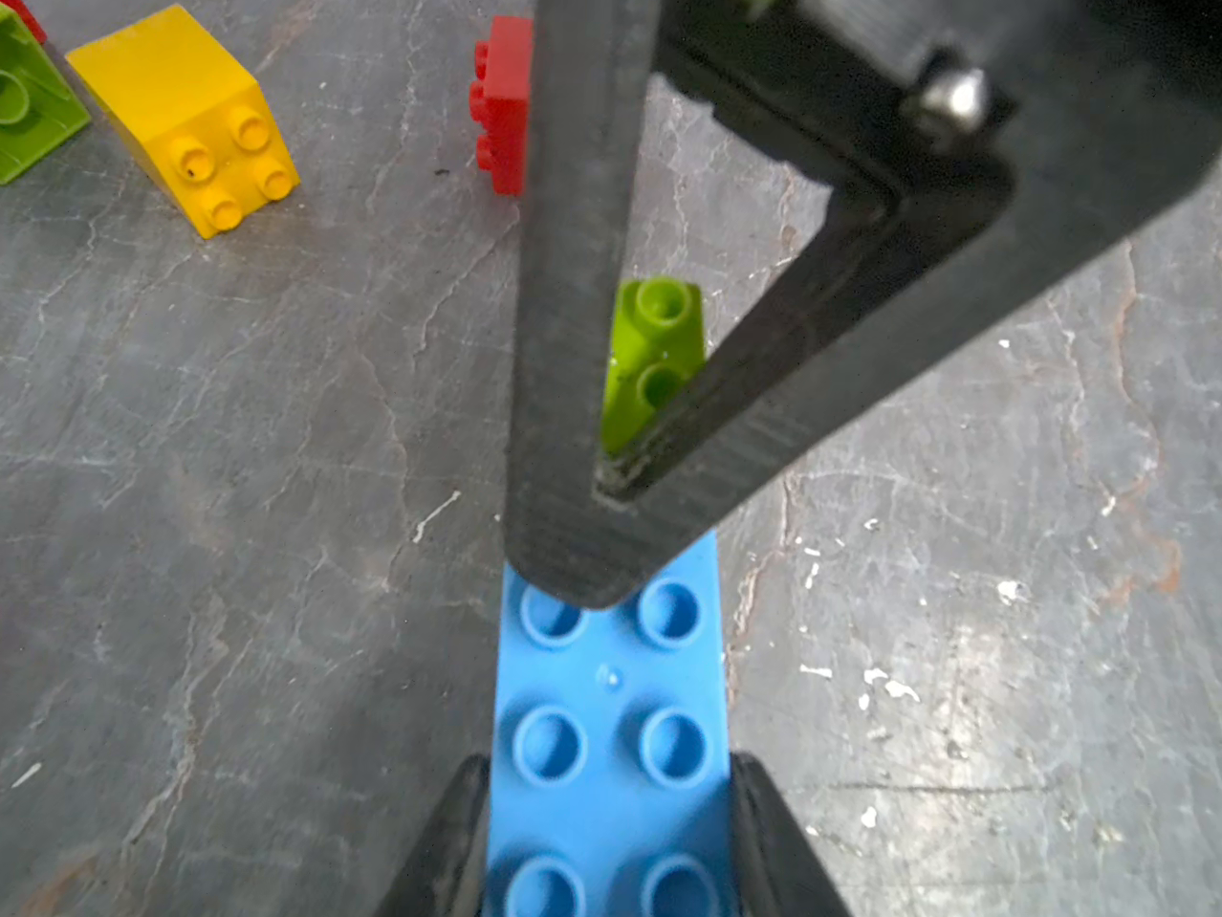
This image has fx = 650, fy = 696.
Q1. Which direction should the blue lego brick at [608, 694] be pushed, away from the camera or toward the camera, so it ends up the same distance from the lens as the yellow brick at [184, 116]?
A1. away from the camera

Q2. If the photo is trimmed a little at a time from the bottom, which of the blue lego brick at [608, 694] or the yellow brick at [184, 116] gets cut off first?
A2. the blue lego brick

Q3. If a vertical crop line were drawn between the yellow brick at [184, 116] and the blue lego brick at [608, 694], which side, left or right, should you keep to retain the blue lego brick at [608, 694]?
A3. right

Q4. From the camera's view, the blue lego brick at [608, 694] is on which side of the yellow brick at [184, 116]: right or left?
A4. right

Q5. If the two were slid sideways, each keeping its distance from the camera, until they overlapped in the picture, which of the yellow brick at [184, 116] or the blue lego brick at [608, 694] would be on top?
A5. the blue lego brick

